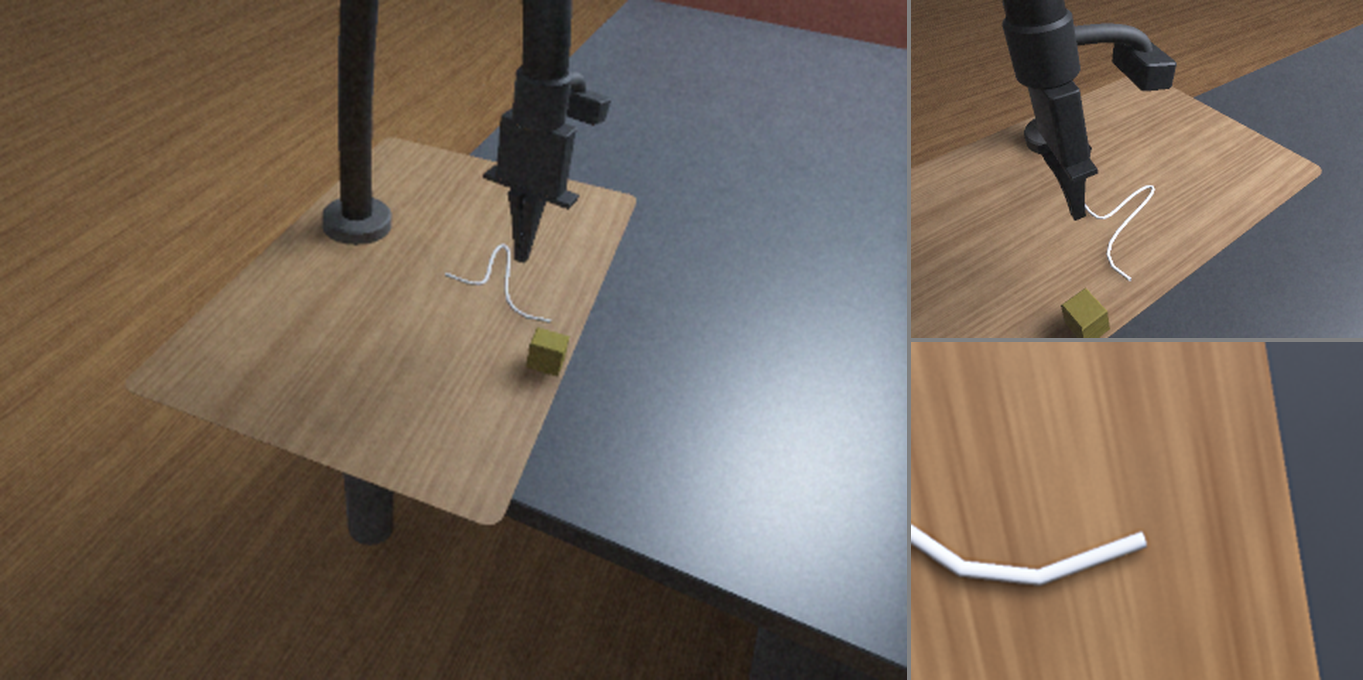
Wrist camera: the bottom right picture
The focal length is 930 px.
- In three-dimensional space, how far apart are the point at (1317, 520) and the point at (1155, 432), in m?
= 0.046
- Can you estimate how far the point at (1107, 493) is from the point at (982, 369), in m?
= 0.042
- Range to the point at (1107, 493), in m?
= 0.228
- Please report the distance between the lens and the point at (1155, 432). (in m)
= 0.227
